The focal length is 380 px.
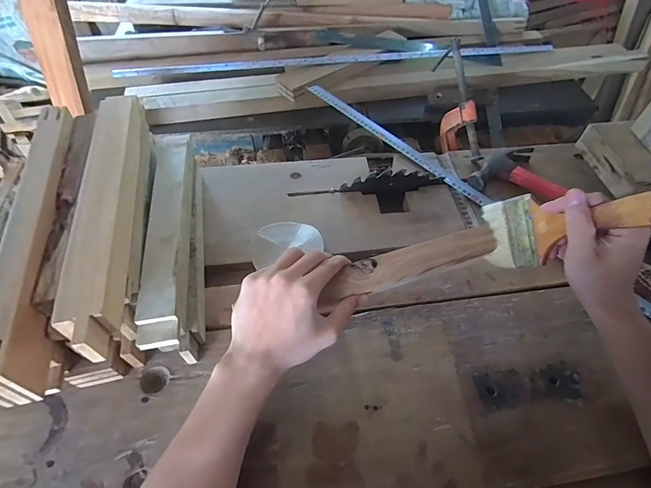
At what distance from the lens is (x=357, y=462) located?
361 millimetres

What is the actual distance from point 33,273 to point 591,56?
1.18 metres

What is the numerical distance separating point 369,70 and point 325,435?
769 millimetres

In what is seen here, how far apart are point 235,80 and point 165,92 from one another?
0.14 metres

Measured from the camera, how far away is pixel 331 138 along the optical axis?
0.99m

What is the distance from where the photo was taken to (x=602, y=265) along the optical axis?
1.071 ft

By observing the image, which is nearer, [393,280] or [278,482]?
[278,482]

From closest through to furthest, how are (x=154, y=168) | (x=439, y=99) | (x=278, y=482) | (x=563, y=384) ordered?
(x=278, y=482)
(x=563, y=384)
(x=154, y=168)
(x=439, y=99)

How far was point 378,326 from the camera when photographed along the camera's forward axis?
0.44 meters

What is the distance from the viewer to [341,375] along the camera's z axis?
0.41 meters

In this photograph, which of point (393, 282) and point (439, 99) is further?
point (439, 99)

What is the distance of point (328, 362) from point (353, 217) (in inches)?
8.41

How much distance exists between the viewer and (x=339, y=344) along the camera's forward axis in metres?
0.43

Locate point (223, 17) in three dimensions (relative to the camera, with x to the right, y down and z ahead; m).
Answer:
(-0.262, -0.594, 1.023)

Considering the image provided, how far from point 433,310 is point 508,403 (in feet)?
0.42

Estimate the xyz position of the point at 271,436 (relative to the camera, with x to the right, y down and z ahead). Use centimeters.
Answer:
(-5.1, 18.8, 37.7)

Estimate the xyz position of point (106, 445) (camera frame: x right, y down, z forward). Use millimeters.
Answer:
(-205, 191, 381)

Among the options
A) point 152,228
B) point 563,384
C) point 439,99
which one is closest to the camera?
point 563,384

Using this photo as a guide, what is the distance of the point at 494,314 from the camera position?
17.58 inches

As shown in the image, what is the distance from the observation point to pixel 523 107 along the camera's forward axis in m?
0.85

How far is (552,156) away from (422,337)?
414mm

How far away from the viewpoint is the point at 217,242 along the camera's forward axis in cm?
52.7

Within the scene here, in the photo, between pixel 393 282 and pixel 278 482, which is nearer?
pixel 278 482
